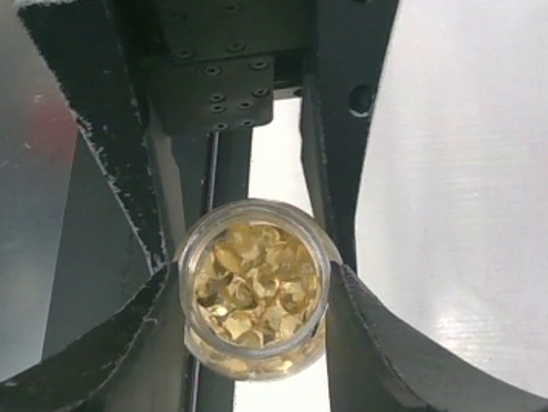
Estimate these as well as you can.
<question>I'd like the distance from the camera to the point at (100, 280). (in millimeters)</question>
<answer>483 millimeters</answer>
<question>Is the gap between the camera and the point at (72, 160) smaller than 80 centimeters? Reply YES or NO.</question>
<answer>YES</answer>
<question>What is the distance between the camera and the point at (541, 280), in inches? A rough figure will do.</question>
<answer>15 inches</answer>
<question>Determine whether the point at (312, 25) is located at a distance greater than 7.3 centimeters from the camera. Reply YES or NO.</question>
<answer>YES</answer>
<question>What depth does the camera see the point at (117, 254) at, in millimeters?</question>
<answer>484 millimeters</answer>
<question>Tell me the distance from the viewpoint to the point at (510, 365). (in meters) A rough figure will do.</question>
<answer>0.38 meters</answer>
